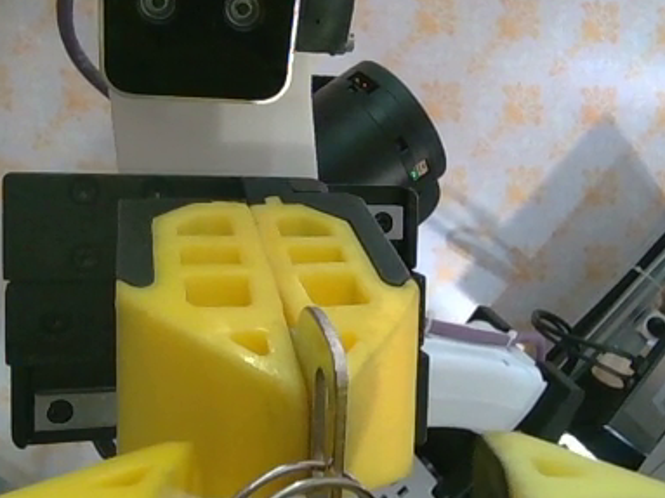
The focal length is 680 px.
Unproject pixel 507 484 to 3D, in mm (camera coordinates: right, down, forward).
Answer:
(19, 26, 75)

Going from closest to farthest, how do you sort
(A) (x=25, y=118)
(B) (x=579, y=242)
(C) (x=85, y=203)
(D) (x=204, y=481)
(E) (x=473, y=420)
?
(D) (x=204, y=481) < (C) (x=85, y=203) < (E) (x=473, y=420) < (A) (x=25, y=118) < (B) (x=579, y=242)

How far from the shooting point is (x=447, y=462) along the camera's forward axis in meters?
0.484

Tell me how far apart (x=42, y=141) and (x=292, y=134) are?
0.592 metres

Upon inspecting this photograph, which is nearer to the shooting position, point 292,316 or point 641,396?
point 292,316

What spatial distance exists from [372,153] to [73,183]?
0.405 feet

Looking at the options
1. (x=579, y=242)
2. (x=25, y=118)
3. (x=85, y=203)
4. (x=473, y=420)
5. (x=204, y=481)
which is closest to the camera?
(x=204, y=481)

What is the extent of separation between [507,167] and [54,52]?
1.651 feet

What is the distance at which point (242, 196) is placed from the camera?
6.07 inches

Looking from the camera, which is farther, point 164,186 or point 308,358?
point 164,186

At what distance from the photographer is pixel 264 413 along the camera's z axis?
0.300 ft

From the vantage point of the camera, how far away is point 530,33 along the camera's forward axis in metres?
0.748

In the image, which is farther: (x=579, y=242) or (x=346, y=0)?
(x=579, y=242)

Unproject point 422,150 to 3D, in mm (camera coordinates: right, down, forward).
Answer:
(34, -38, 257)

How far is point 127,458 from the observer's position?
0.278 feet

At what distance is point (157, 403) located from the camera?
0.101 metres

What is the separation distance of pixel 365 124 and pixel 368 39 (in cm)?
50.5

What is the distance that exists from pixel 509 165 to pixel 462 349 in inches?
16.56

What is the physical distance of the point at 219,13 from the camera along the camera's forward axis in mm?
145

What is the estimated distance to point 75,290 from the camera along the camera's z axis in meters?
0.154

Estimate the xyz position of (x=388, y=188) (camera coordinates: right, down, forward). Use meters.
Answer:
(0.015, -0.016, 0.184)

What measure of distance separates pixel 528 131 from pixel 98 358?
696mm

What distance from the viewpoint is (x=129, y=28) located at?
0.463 feet
